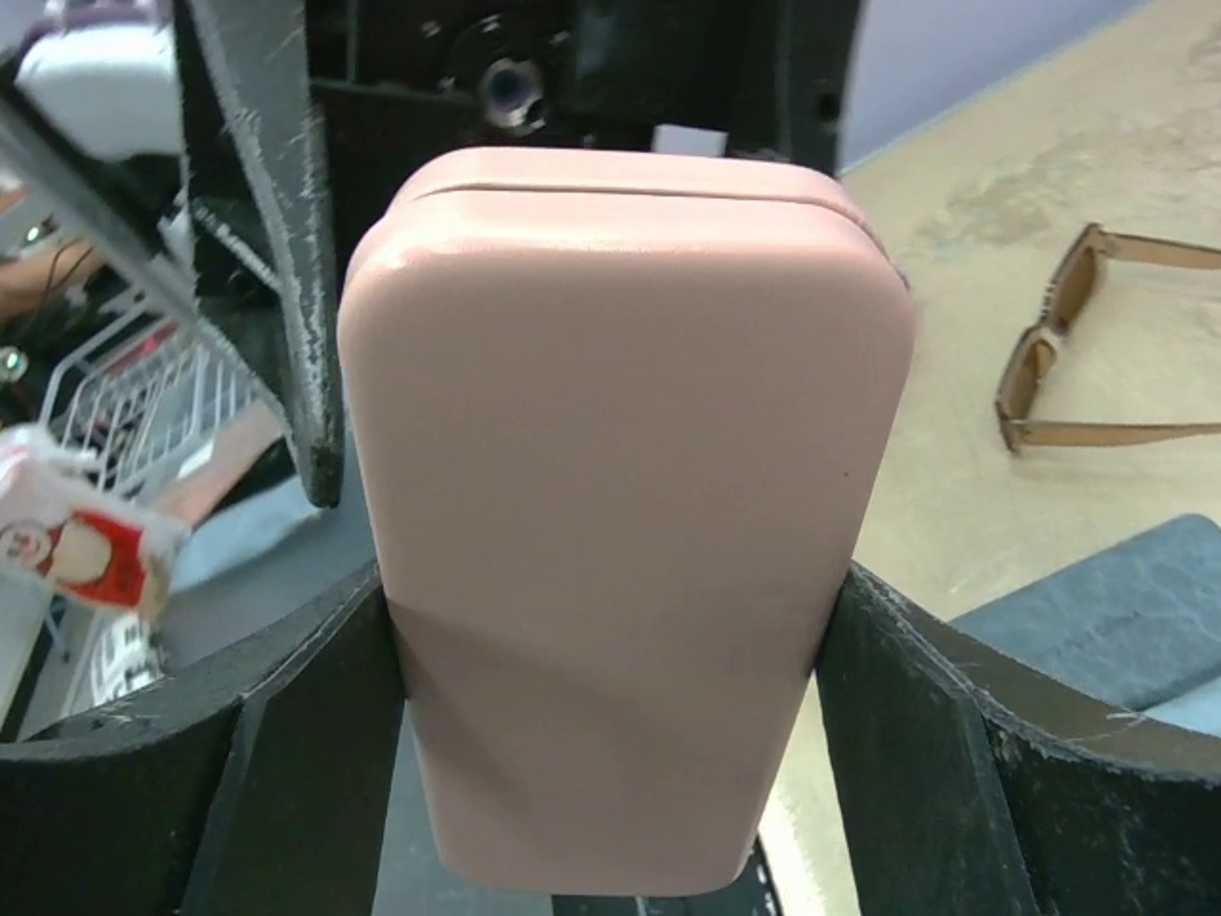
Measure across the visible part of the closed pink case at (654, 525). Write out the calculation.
Actual size ≈ 6.5 cm
Endpoints: (368, 511), (856, 536)
Size in pixels = √((856 - 368)² + (536 - 511)²) = 489 px
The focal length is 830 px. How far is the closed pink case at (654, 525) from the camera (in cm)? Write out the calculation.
Distance = focal length · actual size / size in pixels = 830 · 6.5 / 489 = 11.0 cm
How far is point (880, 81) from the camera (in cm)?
71.0
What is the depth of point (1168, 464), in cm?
41.1
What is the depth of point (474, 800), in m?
0.147
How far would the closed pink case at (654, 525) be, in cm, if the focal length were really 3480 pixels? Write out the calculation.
Distance = focal length · actual size / size in pixels = 3480 · 6.5 / 489 = 46.3 cm
